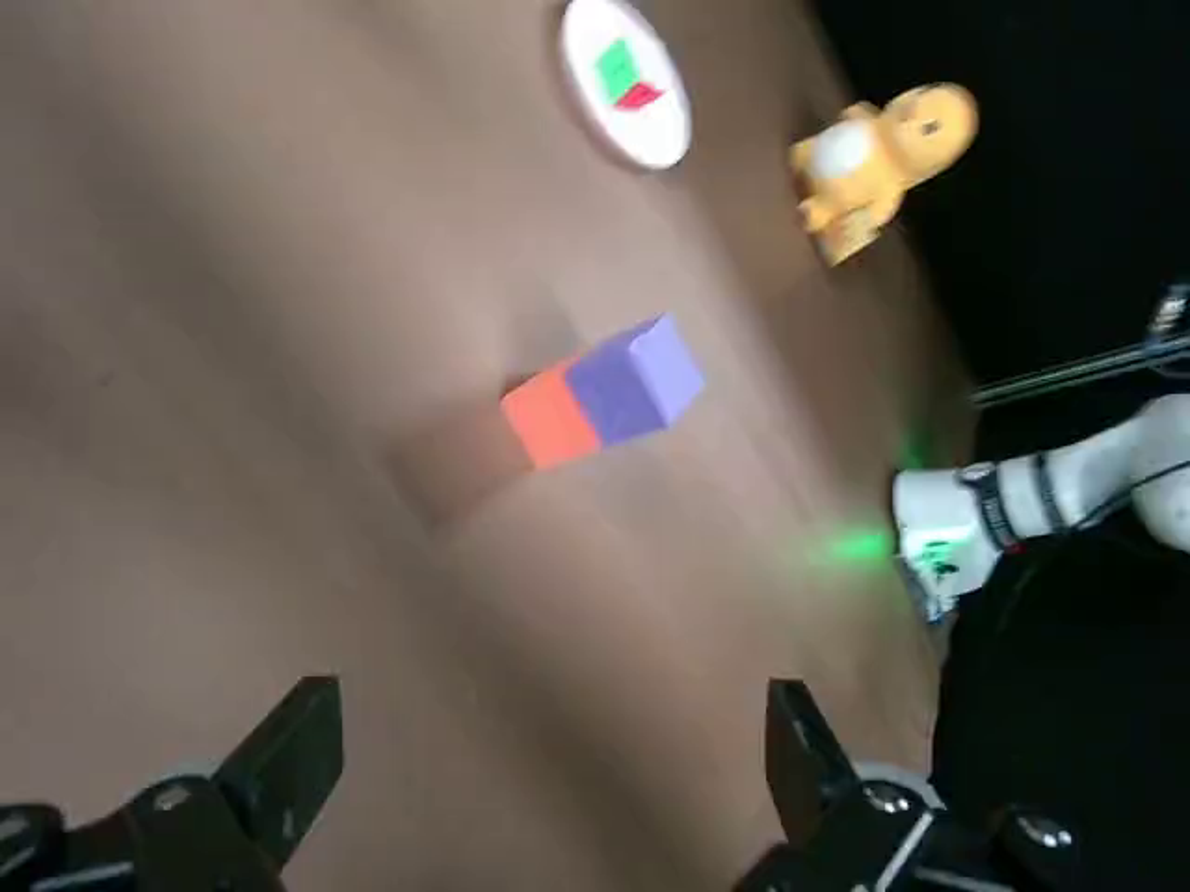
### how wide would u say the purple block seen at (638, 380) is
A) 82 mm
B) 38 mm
A

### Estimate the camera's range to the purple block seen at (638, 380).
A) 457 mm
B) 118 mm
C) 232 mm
A

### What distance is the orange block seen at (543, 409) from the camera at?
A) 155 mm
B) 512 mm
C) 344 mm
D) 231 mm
B

